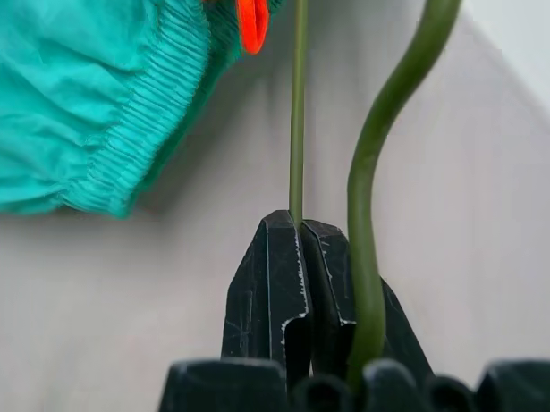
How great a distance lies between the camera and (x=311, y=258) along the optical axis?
73 millimetres

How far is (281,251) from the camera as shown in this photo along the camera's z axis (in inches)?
2.77

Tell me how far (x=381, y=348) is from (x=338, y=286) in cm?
1.2

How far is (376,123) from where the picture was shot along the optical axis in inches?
2.37

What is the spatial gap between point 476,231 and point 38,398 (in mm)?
238

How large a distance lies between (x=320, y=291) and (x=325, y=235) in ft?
0.04

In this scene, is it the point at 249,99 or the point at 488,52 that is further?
the point at 488,52

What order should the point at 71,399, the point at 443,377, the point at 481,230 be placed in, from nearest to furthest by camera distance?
the point at 443,377 → the point at 71,399 → the point at 481,230

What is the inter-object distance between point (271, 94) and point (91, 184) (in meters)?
0.10

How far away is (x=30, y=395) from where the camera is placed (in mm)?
144

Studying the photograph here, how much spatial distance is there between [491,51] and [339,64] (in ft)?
0.42

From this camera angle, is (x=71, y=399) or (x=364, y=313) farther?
(x=71, y=399)

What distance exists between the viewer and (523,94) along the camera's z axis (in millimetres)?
244

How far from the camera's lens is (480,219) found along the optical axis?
0.702ft

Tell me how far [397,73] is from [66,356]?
0.17 m

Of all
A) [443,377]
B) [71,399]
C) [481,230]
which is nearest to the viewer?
[443,377]

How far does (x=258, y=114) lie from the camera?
0.568ft

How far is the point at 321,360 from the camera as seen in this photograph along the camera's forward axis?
0.205 feet

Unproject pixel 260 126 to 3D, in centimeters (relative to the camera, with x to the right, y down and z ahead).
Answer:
(-0.7, -3.9, 17.4)

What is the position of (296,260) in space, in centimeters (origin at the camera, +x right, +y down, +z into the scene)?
(0.4, 1.0, 6.8)

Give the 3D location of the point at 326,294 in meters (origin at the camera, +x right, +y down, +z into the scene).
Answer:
(0.009, 0.016, 0.063)

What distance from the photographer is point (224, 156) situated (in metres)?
0.17

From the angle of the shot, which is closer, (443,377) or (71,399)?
(443,377)
